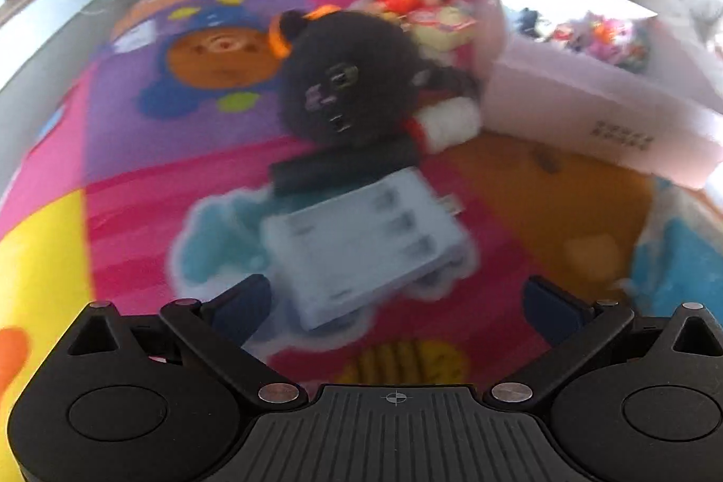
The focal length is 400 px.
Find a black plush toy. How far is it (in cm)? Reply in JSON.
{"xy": [356, 75], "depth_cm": 17.1}
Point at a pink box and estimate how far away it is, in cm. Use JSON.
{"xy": [661, 120], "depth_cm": 22.0}
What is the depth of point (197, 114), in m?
0.21
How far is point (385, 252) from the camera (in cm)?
16.7
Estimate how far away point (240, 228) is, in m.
0.17
